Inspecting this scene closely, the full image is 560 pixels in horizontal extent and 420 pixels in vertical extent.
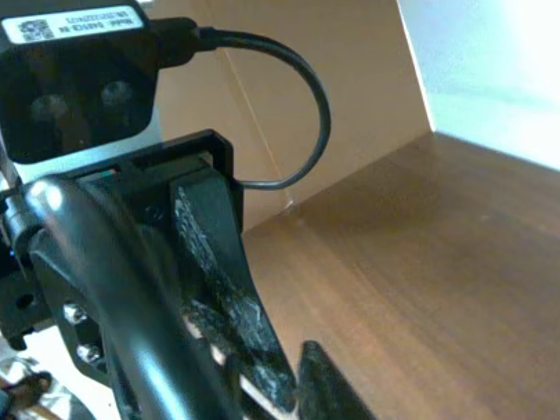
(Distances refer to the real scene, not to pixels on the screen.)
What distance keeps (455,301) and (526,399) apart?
0.17m

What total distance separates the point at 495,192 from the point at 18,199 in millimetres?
861

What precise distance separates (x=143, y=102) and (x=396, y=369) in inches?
22.70

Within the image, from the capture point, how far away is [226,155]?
0.624ft

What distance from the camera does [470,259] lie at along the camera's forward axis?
742 millimetres

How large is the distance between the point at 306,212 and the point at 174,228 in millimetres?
898

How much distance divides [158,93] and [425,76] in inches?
24.31

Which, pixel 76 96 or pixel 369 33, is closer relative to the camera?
pixel 76 96

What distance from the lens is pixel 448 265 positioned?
2.445ft

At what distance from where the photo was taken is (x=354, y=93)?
1037 millimetres

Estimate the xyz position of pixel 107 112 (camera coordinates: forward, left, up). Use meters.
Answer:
(0.140, 0.055, 0.031)

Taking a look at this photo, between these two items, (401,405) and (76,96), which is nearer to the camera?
(76,96)

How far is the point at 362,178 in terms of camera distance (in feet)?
3.57

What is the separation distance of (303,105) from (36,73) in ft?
3.02

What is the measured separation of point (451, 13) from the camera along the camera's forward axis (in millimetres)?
885

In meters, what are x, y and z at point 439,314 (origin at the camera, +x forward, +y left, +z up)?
(0.673, -0.233, -0.153)

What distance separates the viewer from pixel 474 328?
2.067 ft

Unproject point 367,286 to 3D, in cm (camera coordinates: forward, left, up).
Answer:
(77.5, -14.7, -13.0)

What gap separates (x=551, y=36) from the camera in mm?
717

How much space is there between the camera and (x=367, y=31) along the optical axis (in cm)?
99.3

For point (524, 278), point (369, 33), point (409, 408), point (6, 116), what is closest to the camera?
point (6, 116)

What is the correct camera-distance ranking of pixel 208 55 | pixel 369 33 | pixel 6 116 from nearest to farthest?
pixel 6 116, pixel 208 55, pixel 369 33

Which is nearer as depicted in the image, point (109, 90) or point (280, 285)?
point (109, 90)
